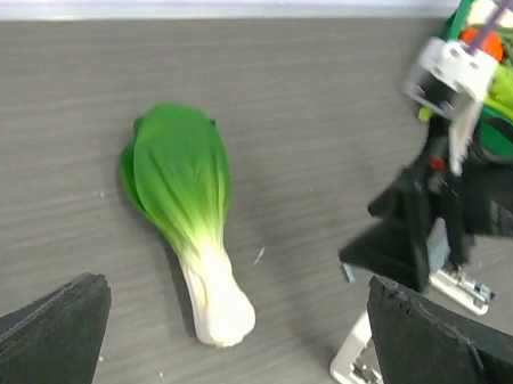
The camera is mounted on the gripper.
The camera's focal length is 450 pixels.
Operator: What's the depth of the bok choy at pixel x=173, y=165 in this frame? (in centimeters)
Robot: 41.8
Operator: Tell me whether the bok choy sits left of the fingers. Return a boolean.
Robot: true
